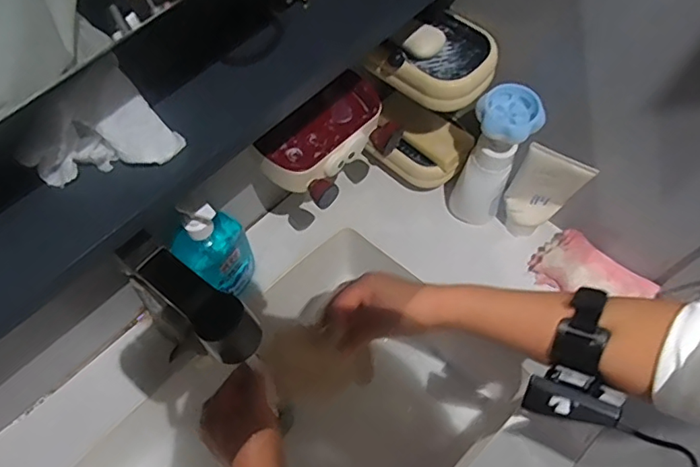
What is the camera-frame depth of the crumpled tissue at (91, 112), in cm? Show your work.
Edges: (44, 182), (144, 99)
Actual size across the view ≈ 9.2 cm
Apparent size = √((144 − 44)² + (182 − 99)²) = 130 px
Focal length ≈ 520 px
Depth = focal length × actual size / apparent size = 520 × 9.2 / 130 = 36.8 cm
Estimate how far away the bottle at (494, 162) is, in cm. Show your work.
Edges: (525, 85), (454, 217)
Actual size across the view ≈ 18.7 cm
Apparent size = √((525 − 454)² + (217 − 85)²) = 150 px
Depth = focal length × actual size / apparent size = 520 × 18.7 / 150 = 64.8 cm
